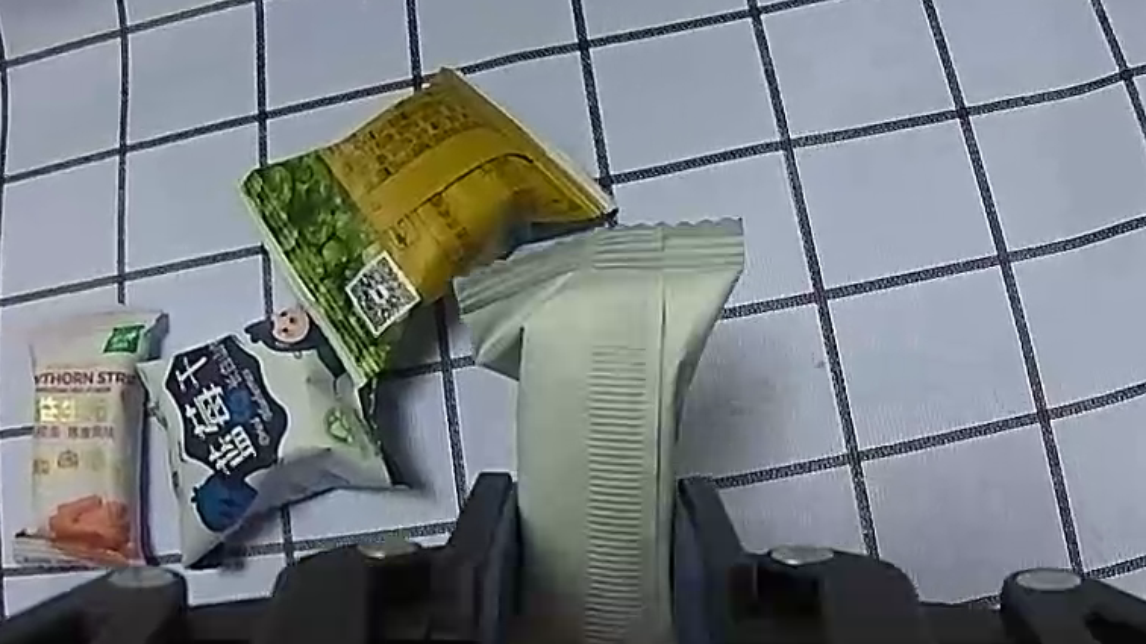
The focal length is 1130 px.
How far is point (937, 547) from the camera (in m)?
0.22
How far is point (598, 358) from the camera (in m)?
0.14
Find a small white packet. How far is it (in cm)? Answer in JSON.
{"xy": [263, 420], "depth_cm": 22.1}
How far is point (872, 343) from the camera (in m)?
0.23
